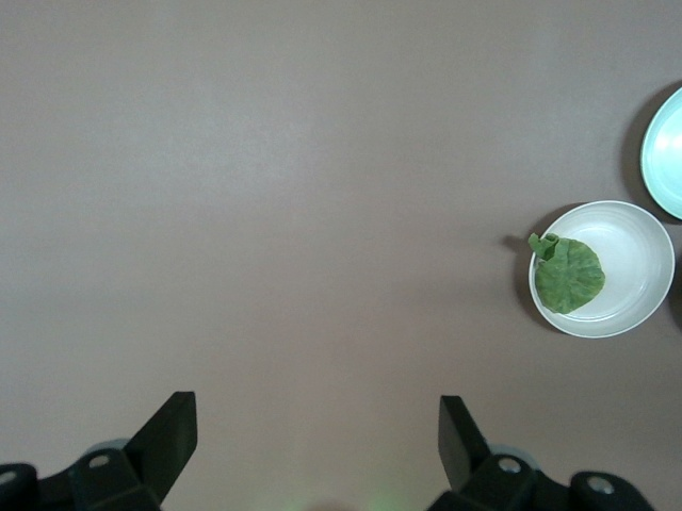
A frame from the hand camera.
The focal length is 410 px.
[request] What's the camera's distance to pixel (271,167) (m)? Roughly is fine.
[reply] 0.60 m.
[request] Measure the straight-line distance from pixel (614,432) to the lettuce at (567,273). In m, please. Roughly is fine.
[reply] 0.28 m.
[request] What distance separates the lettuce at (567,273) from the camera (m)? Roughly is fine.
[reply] 0.57 m.
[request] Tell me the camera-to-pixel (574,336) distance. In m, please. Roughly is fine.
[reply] 0.62 m.
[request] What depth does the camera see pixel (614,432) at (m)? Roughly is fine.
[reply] 0.64 m.
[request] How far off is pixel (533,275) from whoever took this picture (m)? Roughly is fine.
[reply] 0.58 m.
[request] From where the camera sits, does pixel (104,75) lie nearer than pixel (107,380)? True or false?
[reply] True.
